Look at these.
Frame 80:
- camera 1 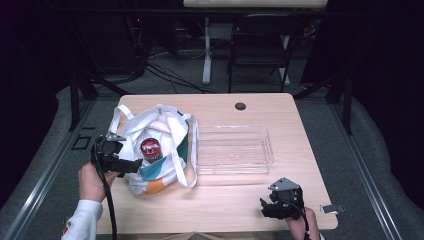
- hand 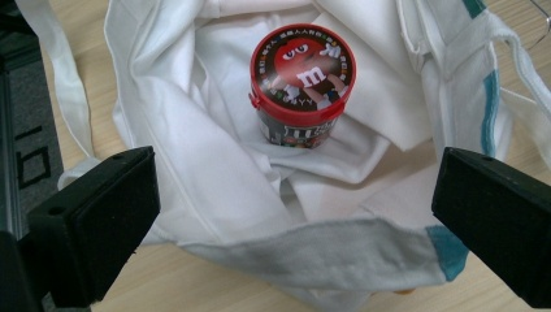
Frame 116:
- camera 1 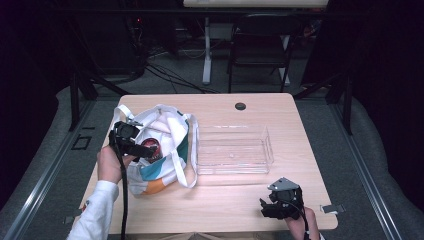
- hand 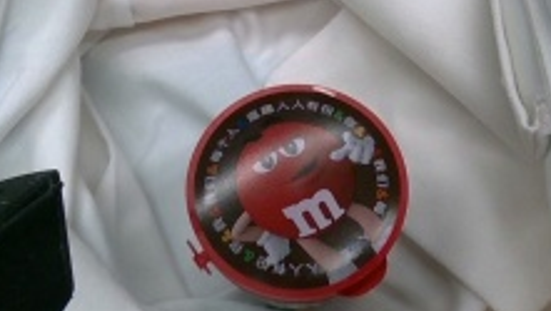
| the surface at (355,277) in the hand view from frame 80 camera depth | 5.0 inches |
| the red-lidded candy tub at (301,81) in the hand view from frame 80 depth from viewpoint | 6.5 inches |
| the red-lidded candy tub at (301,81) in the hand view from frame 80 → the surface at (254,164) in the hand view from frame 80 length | 2.3 inches |
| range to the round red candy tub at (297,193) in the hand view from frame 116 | 6.0 inches |
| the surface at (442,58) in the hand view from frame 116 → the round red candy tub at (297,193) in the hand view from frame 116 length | 3.9 inches |
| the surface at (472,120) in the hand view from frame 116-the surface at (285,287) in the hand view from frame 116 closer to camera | the surface at (285,287) in the hand view from frame 116 |
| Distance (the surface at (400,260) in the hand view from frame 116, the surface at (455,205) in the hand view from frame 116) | 1.2 inches |
